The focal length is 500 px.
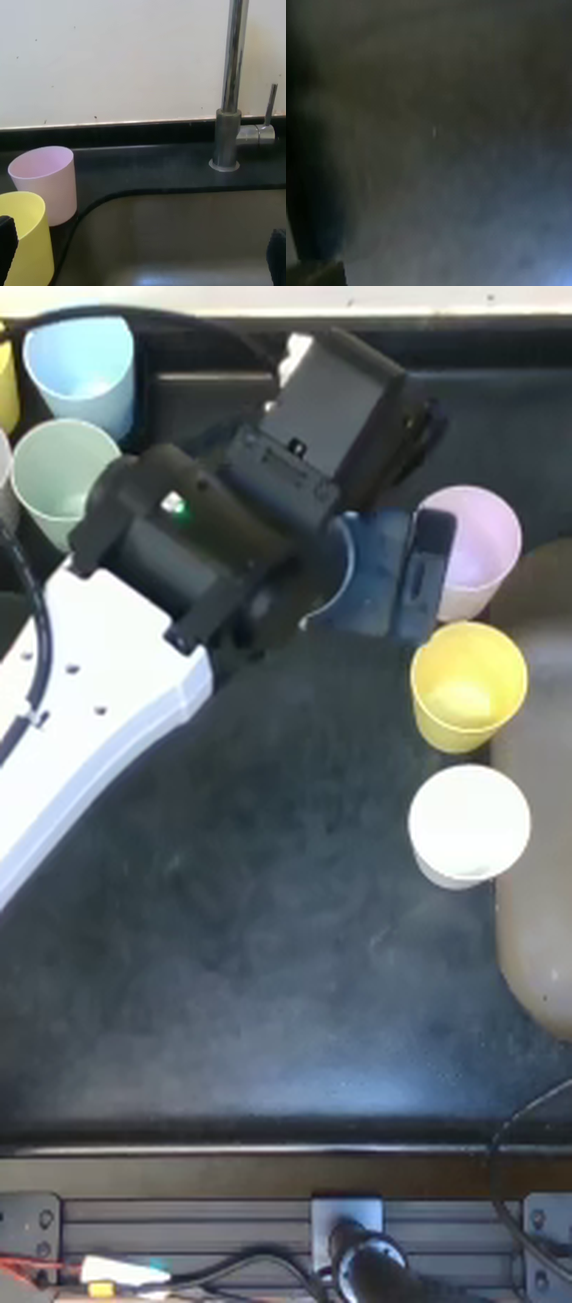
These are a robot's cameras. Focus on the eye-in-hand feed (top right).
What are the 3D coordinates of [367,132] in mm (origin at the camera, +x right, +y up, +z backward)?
(-33, 6, -304)

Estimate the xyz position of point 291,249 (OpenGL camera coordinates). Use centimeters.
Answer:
(-7.0, -5.7, -29.2)

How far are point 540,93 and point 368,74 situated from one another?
0.100 metres

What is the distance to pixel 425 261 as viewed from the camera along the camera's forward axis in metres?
0.293

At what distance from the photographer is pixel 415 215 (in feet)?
0.972

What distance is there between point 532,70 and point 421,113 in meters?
0.070

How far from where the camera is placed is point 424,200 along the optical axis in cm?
29.6

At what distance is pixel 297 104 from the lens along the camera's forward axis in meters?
0.312

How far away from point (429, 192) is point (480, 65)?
79 mm

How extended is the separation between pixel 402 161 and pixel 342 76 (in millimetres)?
60

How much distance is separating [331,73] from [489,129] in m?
0.095

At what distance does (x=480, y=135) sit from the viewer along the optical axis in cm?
29.4

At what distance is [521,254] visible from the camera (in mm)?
285

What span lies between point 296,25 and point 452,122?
10.5 cm

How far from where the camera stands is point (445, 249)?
0.958ft

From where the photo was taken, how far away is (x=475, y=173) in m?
0.293

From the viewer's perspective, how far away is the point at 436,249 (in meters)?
0.293

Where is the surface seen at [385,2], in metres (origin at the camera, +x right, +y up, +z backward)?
(-0.023, 0.082, -0.309)
